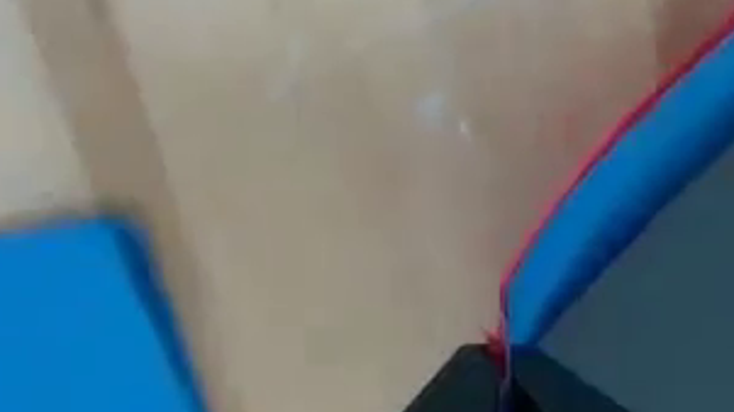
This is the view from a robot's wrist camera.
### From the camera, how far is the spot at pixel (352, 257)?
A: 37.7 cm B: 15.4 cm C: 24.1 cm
B

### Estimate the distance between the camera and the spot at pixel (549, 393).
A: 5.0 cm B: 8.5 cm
B

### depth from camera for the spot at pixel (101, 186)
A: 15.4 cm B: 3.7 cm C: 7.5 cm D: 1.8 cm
A

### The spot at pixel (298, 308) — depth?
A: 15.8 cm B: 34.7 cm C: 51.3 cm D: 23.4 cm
A

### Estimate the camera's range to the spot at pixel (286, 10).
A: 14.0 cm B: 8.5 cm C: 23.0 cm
A

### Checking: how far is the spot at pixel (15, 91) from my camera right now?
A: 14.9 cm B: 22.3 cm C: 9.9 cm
A

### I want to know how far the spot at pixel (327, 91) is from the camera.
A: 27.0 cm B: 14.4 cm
B

